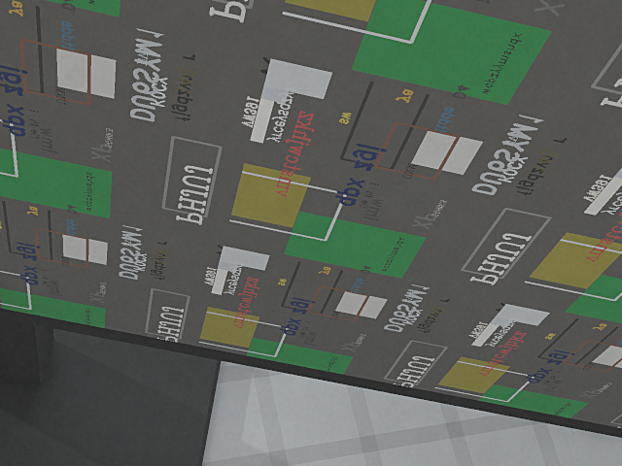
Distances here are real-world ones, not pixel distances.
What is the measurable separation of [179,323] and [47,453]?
13.5 centimetres

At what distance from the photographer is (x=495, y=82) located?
0.238 m

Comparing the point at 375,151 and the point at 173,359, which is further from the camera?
the point at 173,359

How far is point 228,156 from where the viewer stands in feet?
0.914

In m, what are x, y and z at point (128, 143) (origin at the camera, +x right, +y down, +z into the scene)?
(-0.050, -0.025, 0.279)

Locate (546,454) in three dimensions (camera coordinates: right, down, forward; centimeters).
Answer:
(12.3, 11.6, 52.7)

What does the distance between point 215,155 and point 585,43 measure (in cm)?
10.6

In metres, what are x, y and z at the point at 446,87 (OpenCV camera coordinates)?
(0.033, -0.035, 0.242)

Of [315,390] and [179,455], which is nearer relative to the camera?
[179,455]

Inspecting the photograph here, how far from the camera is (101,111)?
0.878ft

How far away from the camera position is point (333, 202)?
292 mm

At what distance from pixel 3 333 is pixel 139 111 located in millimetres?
201

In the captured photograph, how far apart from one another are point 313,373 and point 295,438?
112 mm

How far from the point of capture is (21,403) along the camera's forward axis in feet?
1.562

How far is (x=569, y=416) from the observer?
16.03 inches

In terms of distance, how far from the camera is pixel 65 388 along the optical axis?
1.587 ft

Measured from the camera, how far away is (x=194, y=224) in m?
0.313

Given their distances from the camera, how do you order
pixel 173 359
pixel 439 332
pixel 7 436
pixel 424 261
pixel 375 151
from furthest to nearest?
pixel 173 359 > pixel 7 436 > pixel 439 332 > pixel 424 261 > pixel 375 151

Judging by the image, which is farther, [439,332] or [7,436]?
[7,436]

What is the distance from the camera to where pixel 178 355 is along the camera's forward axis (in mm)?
503

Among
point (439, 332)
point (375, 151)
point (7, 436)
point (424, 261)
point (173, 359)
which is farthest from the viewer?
point (173, 359)

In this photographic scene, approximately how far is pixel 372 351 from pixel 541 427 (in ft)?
0.638

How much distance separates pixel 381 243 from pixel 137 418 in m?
0.221
